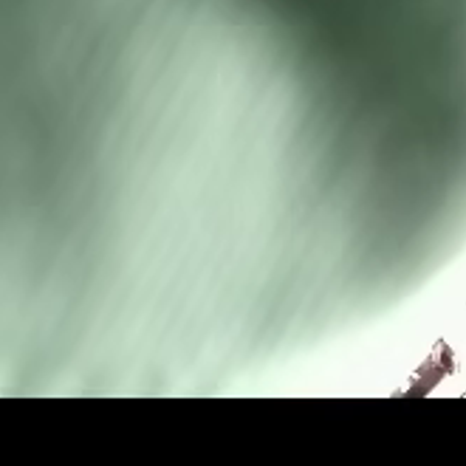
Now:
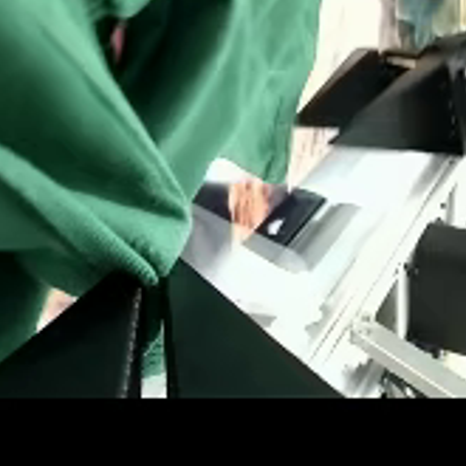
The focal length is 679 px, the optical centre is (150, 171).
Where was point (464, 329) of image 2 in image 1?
out of view
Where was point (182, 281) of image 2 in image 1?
on the gripper
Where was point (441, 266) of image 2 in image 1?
out of view
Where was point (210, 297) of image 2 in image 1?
on the gripper
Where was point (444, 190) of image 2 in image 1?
out of view
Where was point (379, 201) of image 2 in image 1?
out of view
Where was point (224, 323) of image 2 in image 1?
on the gripper
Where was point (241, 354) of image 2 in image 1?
on the gripper
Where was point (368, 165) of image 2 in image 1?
out of view
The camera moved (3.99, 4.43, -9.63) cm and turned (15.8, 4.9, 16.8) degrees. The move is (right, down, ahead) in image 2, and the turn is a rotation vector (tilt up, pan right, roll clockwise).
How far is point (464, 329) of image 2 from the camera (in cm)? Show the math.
In image 1: out of view, so can't triangulate
Depth by eye: about 72.0 cm
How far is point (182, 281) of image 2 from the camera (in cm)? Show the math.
In image 1: it moves with the camera, so can't triangulate
Depth by eye: about 14.7 cm
